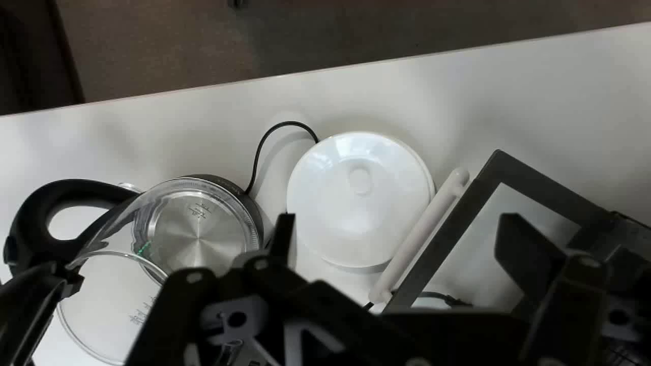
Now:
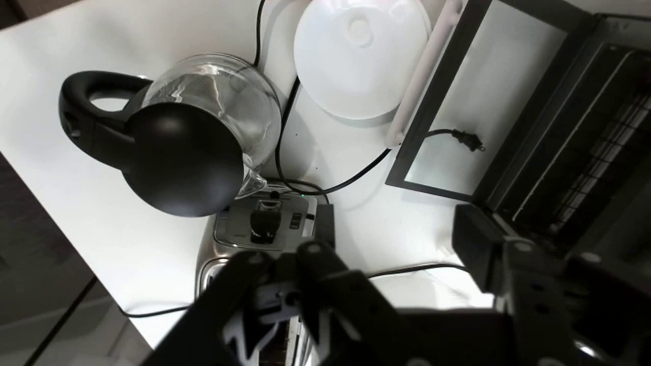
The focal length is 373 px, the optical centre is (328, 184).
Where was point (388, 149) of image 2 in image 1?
[372, 303]
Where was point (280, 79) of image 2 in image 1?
[271, 208]
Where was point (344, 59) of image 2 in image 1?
[340, 203]
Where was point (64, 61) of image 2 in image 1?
[60, 153]
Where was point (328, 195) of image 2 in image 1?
hidden
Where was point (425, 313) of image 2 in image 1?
on the gripper
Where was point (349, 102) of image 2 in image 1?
[338, 246]
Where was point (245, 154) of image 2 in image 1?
hidden
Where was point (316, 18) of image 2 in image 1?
[316, 160]
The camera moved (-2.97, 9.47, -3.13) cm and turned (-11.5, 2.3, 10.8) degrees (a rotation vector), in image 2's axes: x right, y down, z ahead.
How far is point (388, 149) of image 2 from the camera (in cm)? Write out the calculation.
Same point in image 1: (372, 303)
Lens distortion: small
Without the rotation = (372, 303) rotated by (11.5, -2.3, -10.8) degrees = (369, 216)
Parallax in y = 216 − 149 = 67 px
Pixels from centre = 216 − 184 = 32 px
Depth = (focal length × move down − pixels from centre × move ahead) ÷ parallax = (373 × 9.47 − 32 × (-3.13)) ÷ 67 = (3532.31 − (-100.16)) ÷ 67 = 3632.47 ÷ 67 = 54.2 cm
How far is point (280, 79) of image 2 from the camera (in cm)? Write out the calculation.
Same point in image 1: (271, 208)
Lens distortion: small
Without the rotation = (271, 208) rotated by (11.5, -2.3, -10.8) degrees = (254, 145)
Parallax in y = 145 − 79 = 66 px
Pixels from centre = 145 − 184 = -39 px
Depth = (focal length × move down − pixels from centre × move ahead) ÷ parallax = (373 × 9.47 − (-39) × (-3.13)) ÷ 66 = (3532.31 − 122.07) ÷ 66 = 3410.24 ÷ 66 = 51.7 cm
